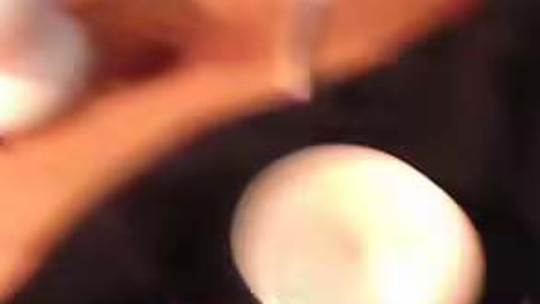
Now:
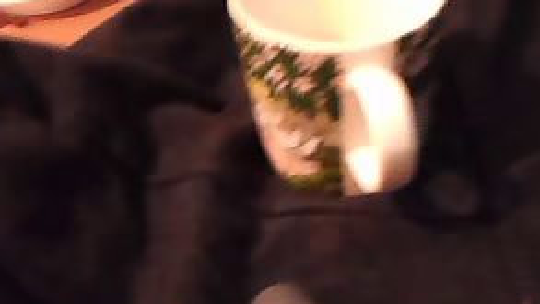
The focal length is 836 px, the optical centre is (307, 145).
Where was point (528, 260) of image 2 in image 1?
out of view
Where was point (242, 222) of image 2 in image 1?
out of view
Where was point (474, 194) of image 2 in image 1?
out of view
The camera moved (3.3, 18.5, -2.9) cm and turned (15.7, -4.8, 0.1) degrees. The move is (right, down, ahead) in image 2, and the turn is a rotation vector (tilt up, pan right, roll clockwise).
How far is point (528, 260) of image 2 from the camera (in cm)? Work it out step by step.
In image 1: out of view, so can't triangulate
Estimated depth: about 30.8 cm
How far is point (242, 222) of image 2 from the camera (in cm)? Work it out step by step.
In image 1: out of view, so can't triangulate
Estimated depth: about 32.5 cm
